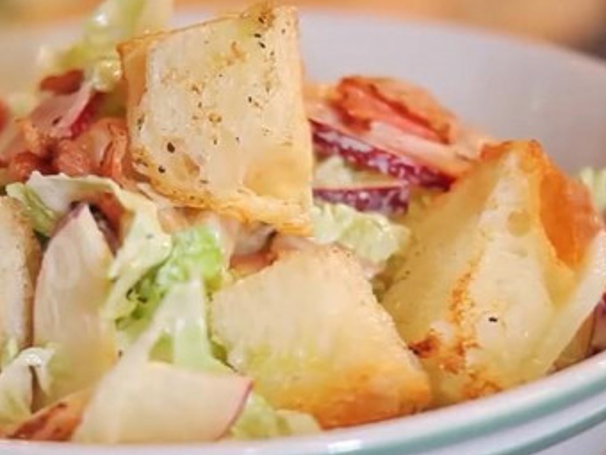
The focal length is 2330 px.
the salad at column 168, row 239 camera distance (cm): 35.0
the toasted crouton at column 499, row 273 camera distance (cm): 36.1
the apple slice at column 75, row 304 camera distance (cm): 35.1
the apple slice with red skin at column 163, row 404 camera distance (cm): 33.1
